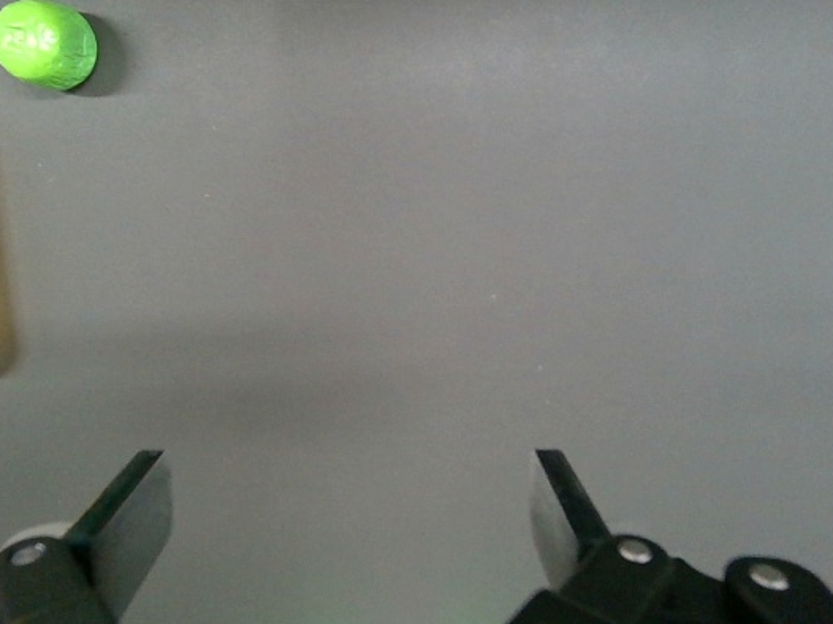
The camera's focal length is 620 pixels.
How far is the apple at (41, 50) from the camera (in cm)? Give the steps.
Real size ≈ 6.9 cm
Opposite edges: (32, 82), (56, 2)
Size in pixels = √((56 − 32)² + (82 − 2)²) = 84 px
Distance = focal length × real size ÷ size in pixels = 620 × 6.9 ÷ 84 = 50.9 cm
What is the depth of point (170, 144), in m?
0.570
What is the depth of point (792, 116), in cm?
55.2
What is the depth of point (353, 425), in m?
0.616
